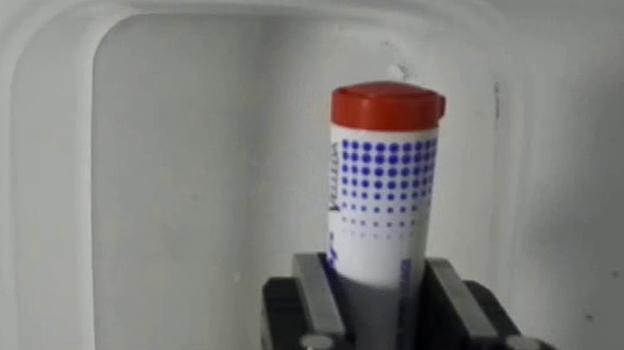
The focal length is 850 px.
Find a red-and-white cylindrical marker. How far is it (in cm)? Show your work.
Position in the image: (385, 112)
Edges: (328, 235), (424, 247)
Size in pixels = √((424 − 328)² + (247 − 235)²) = 97 px
True size ≈ 1.8 cm
Depth = focal length × true size / size in pixels = 850 × 1.8 / 97 = 15.8 cm
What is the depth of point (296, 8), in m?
0.214
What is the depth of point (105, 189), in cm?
23.1
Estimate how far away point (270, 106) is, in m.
0.223
